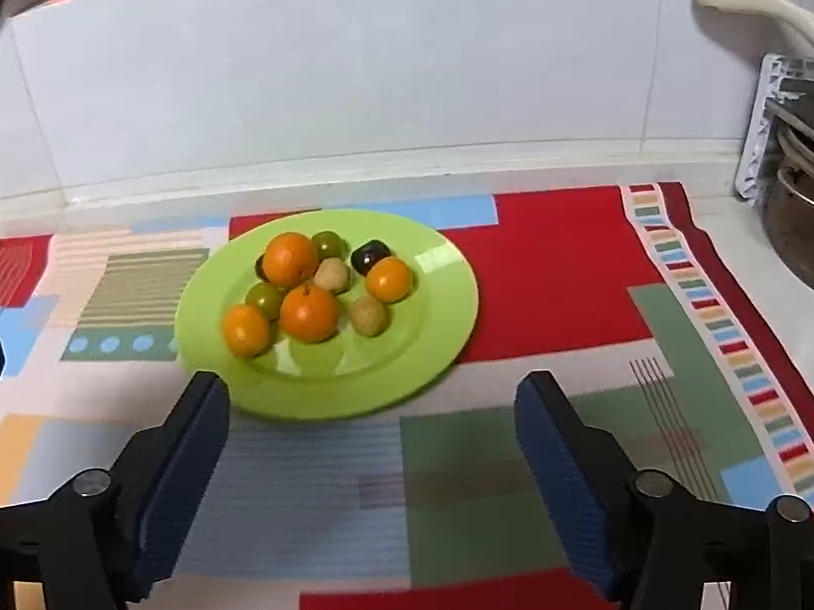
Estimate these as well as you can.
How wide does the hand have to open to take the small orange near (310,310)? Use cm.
3.9
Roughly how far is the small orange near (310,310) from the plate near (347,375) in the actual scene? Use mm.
49
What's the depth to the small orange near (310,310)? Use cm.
33.5
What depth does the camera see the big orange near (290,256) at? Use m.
0.363
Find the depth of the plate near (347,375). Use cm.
32.0
